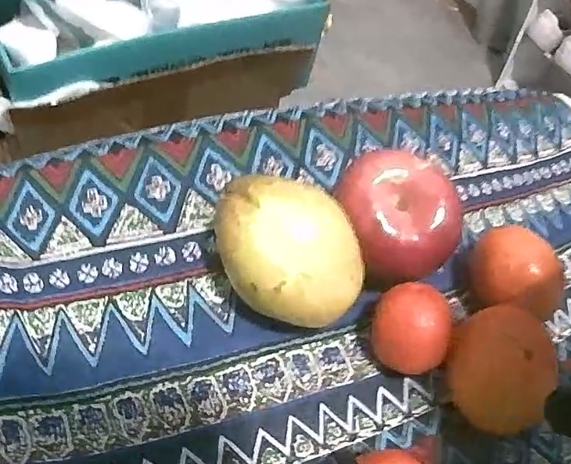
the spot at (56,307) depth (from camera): 21 cm
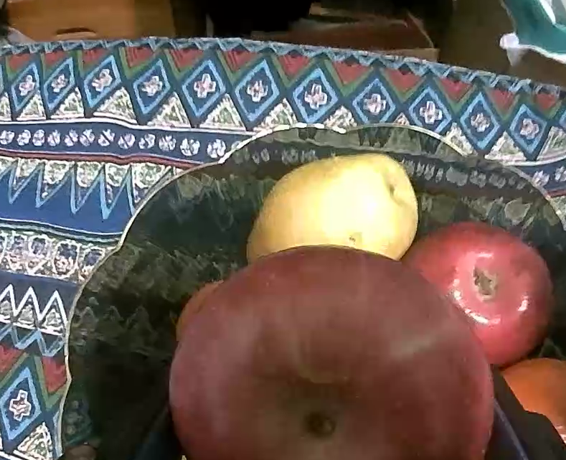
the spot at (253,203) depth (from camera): 21 cm
